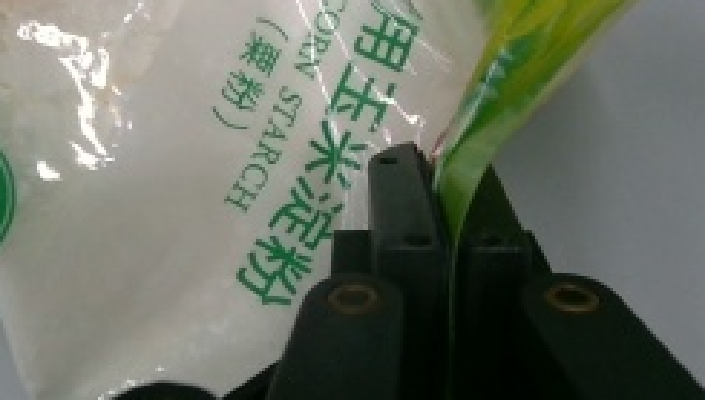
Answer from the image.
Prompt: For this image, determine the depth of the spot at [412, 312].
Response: 3.1 in.

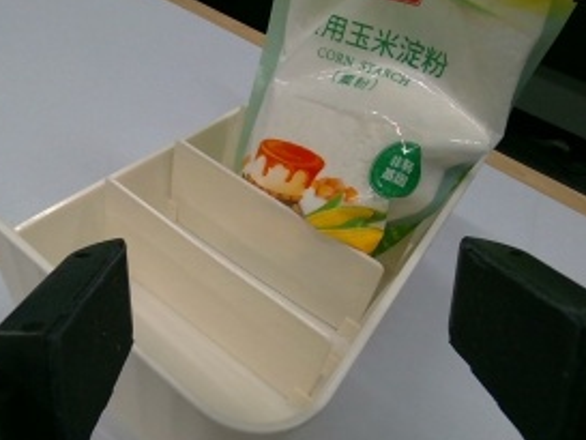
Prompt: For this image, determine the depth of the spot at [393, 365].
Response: 9.9 in.

